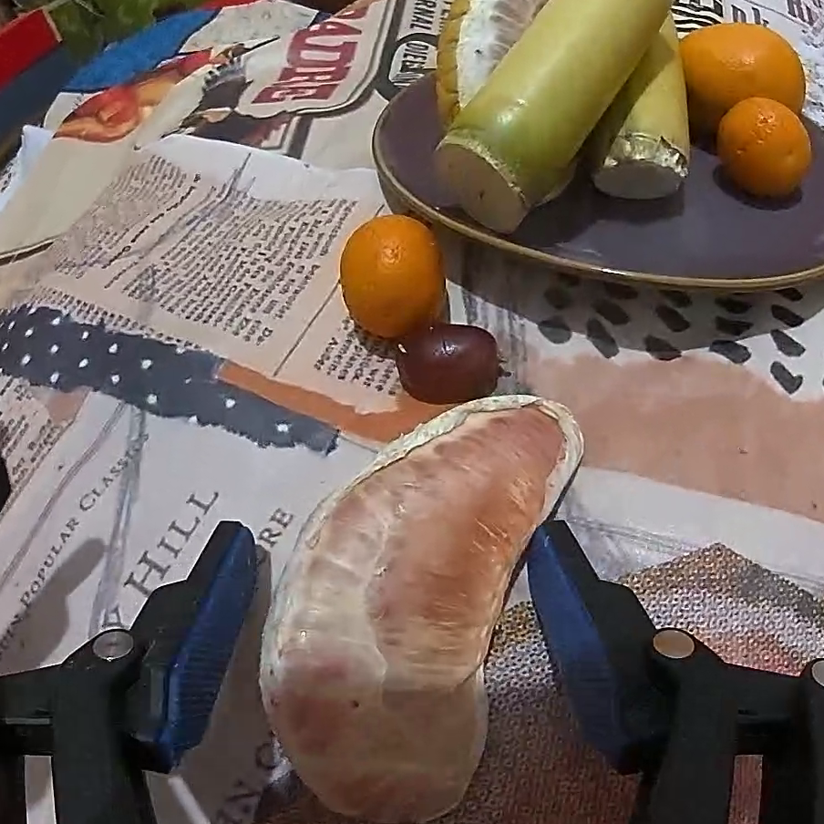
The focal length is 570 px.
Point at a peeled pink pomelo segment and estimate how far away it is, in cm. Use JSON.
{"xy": [405, 614], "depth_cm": 9.9}
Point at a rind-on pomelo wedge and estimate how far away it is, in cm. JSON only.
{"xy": [496, 4], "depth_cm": 15.0}
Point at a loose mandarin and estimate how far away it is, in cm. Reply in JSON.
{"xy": [391, 272], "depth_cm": 14.3}
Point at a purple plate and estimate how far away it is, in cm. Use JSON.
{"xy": [724, 231], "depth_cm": 15.6}
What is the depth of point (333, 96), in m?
0.239
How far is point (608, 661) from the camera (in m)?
0.072
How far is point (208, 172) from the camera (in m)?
0.218
